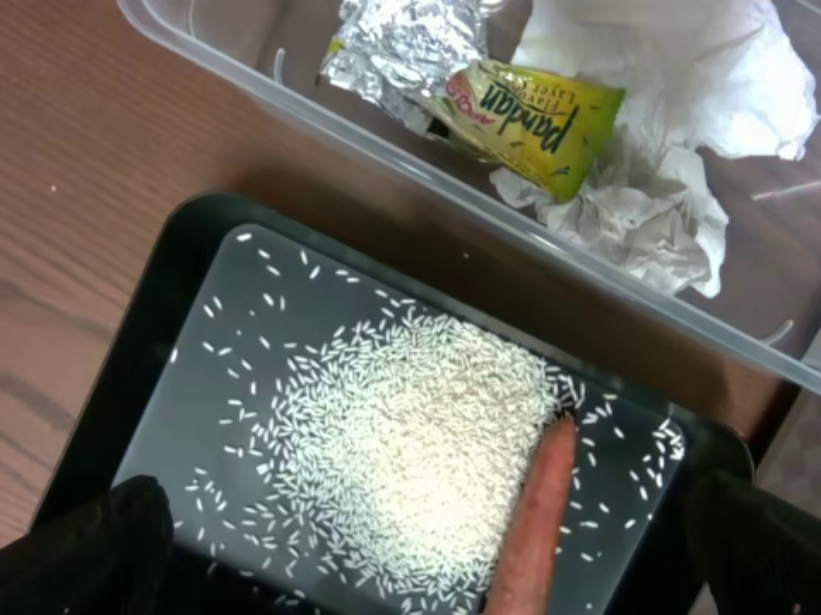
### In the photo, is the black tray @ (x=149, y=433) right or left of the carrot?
Left

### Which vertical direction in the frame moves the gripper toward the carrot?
Down

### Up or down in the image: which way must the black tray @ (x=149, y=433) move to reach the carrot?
Down

